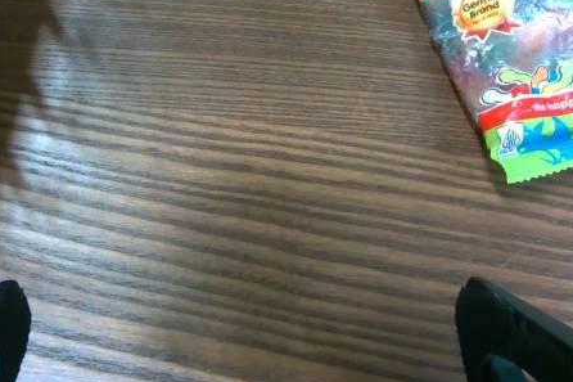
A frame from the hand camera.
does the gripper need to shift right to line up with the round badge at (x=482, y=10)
Yes.
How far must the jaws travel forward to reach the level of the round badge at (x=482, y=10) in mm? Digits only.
116
